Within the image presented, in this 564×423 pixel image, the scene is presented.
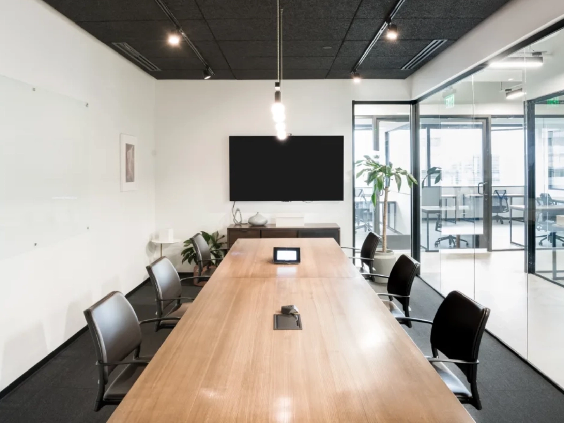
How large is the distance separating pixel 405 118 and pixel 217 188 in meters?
3.11

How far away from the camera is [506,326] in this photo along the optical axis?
12.3ft

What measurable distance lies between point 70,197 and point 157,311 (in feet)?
5.28

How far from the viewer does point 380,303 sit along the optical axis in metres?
2.44

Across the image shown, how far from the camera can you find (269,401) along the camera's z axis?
1.38m

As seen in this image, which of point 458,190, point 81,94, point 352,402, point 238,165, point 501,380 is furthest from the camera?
point 238,165

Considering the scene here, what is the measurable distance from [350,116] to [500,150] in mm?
2679

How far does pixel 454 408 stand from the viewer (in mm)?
1348

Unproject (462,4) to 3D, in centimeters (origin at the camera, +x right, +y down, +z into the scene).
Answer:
(153, -176, 345)

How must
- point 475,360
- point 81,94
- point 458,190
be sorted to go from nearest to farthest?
1. point 475,360
2. point 81,94
3. point 458,190

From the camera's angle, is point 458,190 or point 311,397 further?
point 458,190

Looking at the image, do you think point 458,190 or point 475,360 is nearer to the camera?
point 475,360

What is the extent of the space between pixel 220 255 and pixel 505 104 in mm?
4112

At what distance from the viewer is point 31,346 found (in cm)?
314

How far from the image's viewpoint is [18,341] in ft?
9.79

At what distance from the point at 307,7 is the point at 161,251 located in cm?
418

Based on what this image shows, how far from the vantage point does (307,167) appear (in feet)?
20.1

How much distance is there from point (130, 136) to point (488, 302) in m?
4.55

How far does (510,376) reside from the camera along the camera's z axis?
315 cm

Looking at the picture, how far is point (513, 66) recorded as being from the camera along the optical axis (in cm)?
357

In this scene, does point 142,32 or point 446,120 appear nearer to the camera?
point 142,32

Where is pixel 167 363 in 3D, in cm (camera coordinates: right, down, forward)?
(-47, 63, 164)

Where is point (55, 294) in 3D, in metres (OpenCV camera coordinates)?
(-2.00, 0.73, 3.48)
